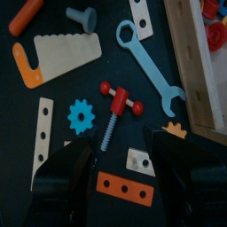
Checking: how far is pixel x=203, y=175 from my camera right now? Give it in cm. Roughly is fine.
7cm
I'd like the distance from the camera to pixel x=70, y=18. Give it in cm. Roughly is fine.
27cm
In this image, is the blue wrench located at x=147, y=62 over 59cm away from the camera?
no
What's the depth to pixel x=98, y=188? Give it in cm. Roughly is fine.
27cm
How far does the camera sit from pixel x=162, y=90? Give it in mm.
250mm
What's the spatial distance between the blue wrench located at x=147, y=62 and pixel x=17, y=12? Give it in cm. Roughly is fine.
28cm
